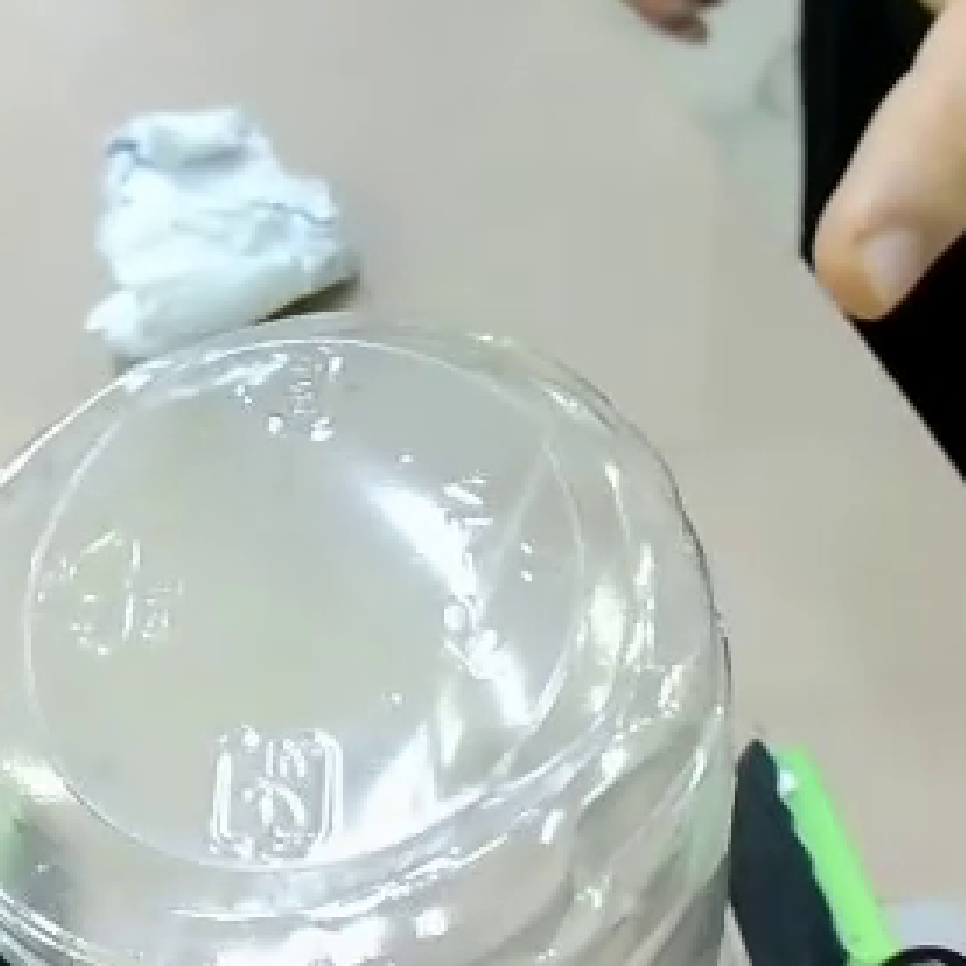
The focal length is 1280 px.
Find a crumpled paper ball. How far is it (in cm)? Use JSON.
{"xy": [211, 229], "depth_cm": 24.5}
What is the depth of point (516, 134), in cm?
29.3
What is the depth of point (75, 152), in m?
0.319
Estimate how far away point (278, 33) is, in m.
0.341
